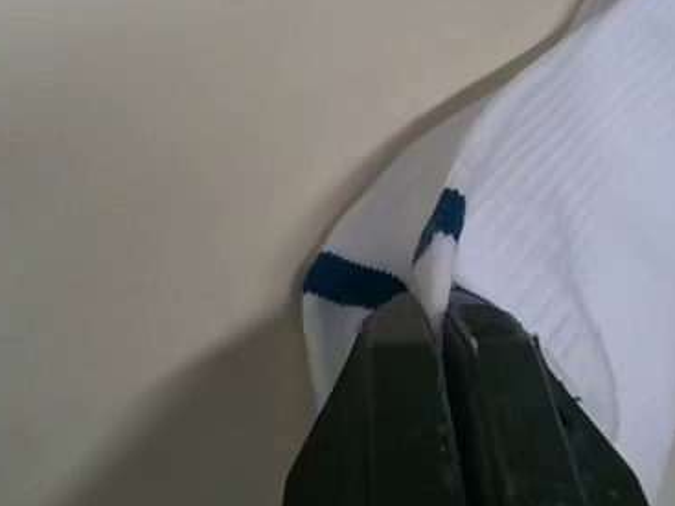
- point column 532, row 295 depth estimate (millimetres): 119
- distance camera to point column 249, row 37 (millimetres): 139
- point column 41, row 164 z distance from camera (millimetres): 109
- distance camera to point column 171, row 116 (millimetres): 124
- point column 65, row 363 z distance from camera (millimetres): 102
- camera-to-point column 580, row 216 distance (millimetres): 137
